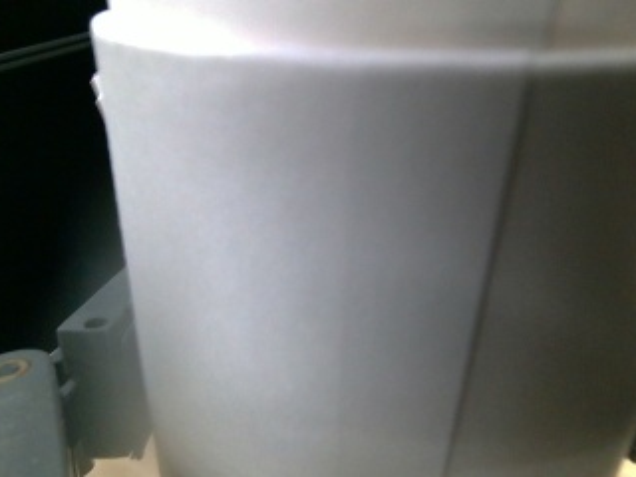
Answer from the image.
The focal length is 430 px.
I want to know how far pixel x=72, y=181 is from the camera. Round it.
1.21 metres
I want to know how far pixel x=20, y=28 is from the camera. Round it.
1.10 metres
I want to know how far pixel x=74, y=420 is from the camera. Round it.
0.07 metres
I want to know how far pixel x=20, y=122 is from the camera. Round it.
1.11 metres
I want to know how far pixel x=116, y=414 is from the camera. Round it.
0.07 metres
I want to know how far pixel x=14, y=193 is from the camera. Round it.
1.10 metres
